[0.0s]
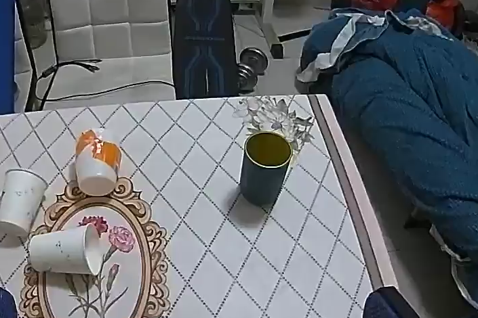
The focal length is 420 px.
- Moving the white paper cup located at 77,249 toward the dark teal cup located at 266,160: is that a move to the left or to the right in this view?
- right
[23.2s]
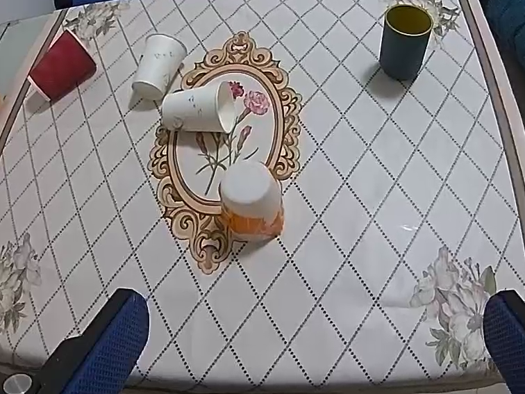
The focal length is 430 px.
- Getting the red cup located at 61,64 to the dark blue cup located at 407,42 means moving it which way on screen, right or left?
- right
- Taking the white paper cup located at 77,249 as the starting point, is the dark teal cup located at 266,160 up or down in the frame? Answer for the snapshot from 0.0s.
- up
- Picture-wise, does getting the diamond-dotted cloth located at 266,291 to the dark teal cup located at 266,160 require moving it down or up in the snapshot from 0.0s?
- up
